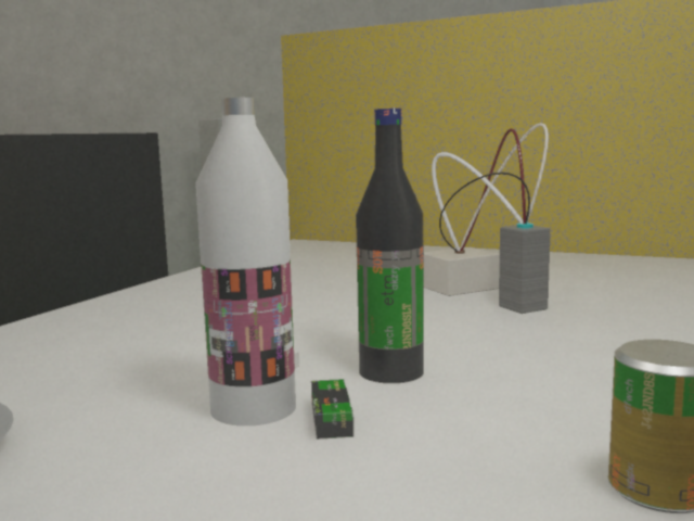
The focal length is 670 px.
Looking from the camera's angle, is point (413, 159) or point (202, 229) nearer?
point (202, 229)

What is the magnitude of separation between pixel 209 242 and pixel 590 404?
1.352ft

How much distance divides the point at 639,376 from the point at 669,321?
55.0 centimetres

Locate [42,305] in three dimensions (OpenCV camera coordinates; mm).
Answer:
(-900, 133, 1981)

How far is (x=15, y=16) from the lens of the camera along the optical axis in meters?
2.51

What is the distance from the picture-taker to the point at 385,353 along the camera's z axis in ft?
2.46

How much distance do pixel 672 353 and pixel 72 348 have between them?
2.417 feet

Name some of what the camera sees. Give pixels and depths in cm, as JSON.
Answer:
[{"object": "box", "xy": [332, 409], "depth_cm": 62.3}, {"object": "can", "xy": [666, 424], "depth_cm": 47.6}, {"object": "bottle", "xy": [246, 275], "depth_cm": 62.4}]

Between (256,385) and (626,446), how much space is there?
0.33 metres

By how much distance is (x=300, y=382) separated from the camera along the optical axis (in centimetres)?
76.4

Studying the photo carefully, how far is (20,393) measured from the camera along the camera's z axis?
0.75 meters

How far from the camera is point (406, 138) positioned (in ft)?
5.40

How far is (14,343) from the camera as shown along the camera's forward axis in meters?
0.94

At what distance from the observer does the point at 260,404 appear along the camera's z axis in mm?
649

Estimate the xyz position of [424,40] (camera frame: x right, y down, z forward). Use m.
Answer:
(0.181, -0.515, 1.585)

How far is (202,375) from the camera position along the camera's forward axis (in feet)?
2.61
